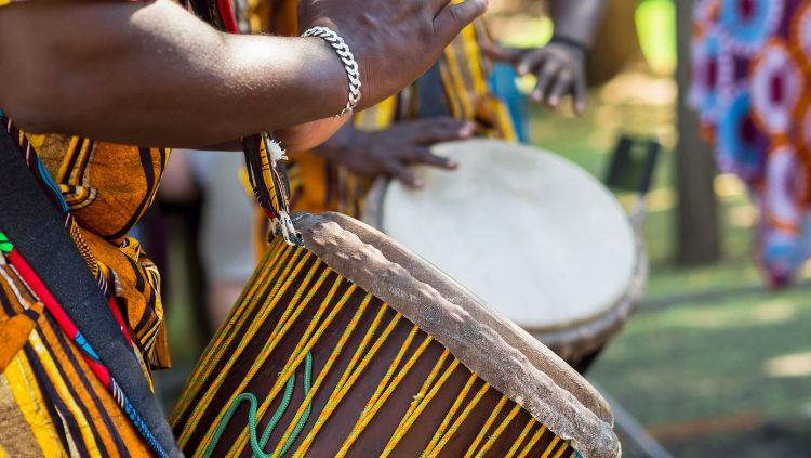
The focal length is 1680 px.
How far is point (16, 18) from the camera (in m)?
1.200
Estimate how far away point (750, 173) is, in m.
2.582
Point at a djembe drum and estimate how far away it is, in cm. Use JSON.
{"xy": [523, 240], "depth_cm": 191.0}
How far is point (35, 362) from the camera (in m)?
1.265
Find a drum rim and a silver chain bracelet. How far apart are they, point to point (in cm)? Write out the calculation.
Drum rim: at (570, 327), depth: about 181.8 cm
Silver chain bracelet: at (346, 62), depth: about 128.9 cm
Difference across the image: about 32.3 cm
Depth difference = 181.8 - 128.9 = 52.9 cm
Straight-line distance = sqrt(difference across the image^2 + depth difference^2) = sqrt(32.3^2 + 52.9^2) = 62.0 cm
